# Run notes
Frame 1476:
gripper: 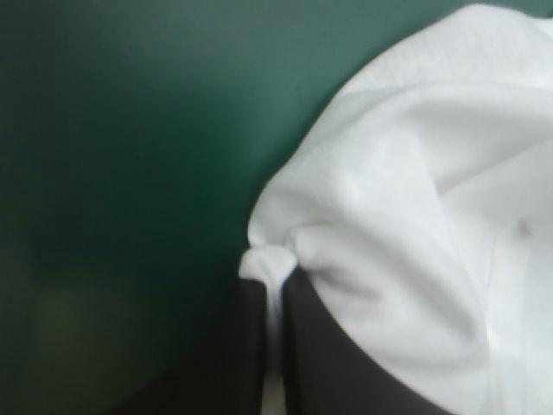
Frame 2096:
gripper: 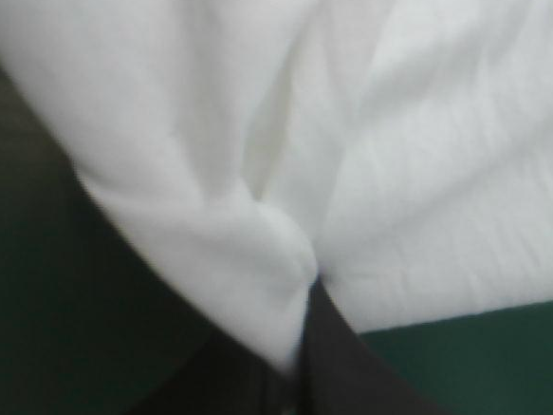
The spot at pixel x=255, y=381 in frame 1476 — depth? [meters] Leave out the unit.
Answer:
0.072
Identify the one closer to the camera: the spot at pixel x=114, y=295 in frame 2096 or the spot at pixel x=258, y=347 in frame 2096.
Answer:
spot at pixel x=258, y=347 in frame 2096
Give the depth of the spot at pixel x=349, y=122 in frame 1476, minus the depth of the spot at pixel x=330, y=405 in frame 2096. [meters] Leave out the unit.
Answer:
0.038
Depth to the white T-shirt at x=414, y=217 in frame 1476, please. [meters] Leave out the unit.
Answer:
0.104
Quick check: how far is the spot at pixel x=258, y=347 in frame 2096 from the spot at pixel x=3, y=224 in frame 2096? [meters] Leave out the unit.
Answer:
0.066
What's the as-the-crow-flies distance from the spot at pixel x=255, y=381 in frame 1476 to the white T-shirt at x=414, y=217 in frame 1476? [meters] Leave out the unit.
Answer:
0.055
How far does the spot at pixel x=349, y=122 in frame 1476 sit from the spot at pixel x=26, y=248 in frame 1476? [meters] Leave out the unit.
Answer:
0.090
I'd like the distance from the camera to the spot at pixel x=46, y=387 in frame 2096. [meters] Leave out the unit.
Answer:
0.127
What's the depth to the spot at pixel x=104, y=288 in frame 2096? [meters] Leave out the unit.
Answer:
0.114
